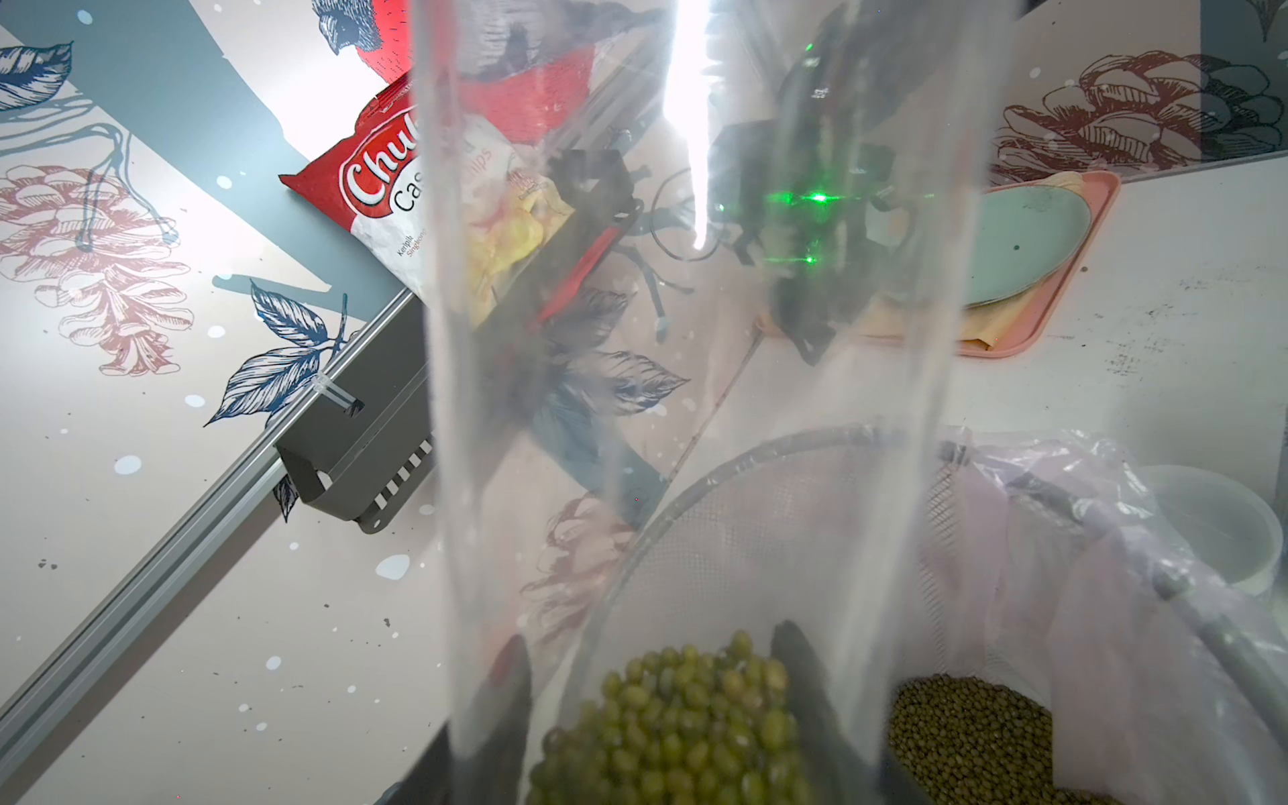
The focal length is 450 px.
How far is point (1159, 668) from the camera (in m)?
0.13
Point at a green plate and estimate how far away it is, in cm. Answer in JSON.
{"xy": [1035, 222], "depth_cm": 53.0}
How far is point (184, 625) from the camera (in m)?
0.44
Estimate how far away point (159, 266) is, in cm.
40.6
